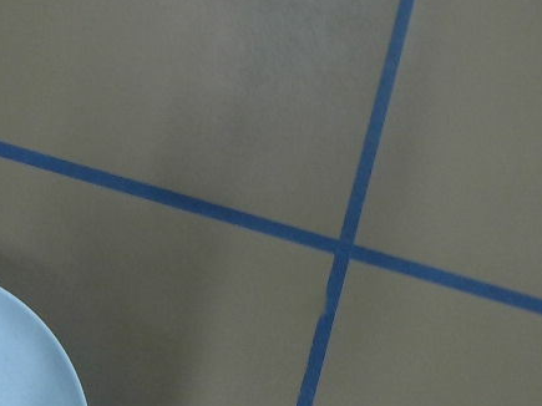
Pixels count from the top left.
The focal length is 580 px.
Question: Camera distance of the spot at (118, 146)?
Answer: 14.9in.

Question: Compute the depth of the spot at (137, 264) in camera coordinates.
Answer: 14.6in.

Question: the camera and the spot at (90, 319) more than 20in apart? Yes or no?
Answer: No.

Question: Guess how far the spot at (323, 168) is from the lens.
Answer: 15.4in.

